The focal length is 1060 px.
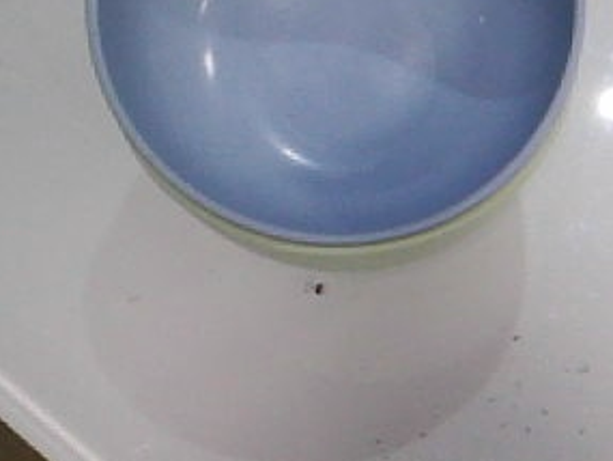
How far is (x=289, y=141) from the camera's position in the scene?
34.5cm

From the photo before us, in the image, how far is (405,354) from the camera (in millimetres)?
330

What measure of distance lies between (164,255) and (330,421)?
0.079 metres

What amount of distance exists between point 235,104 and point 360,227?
0.059 m

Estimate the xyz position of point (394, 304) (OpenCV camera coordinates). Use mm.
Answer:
(28, 24, 337)

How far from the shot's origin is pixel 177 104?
0.325 meters

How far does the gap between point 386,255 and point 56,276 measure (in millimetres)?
116

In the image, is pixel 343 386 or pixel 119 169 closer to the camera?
pixel 343 386

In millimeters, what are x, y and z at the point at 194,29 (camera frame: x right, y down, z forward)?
(-33, -61, 337)

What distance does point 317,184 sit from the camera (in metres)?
0.337

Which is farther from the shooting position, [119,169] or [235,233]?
[119,169]

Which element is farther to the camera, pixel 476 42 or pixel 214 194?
pixel 476 42

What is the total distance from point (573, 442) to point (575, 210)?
0.259ft

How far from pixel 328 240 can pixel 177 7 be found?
0.313 ft

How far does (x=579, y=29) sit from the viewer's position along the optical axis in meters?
0.288

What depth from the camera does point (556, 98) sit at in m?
0.284

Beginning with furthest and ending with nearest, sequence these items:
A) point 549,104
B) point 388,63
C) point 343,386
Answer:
point 388,63, point 343,386, point 549,104

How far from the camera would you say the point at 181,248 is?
354mm

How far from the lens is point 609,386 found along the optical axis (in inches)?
12.50

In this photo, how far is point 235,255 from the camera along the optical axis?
351mm

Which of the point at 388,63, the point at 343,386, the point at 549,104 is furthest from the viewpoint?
the point at 388,63

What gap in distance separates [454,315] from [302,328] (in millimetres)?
49

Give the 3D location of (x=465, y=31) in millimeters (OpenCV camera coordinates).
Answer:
(51, -63, 340)
